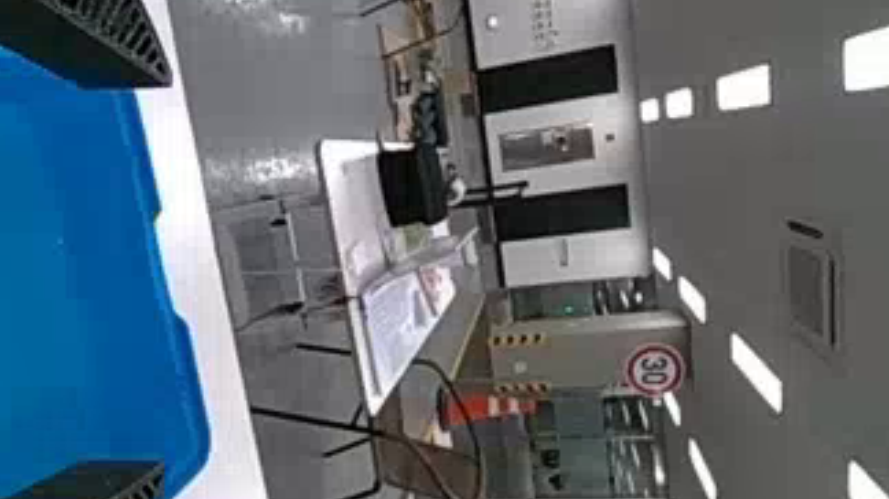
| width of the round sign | 0.5 m |
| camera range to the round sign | 4.8 m |
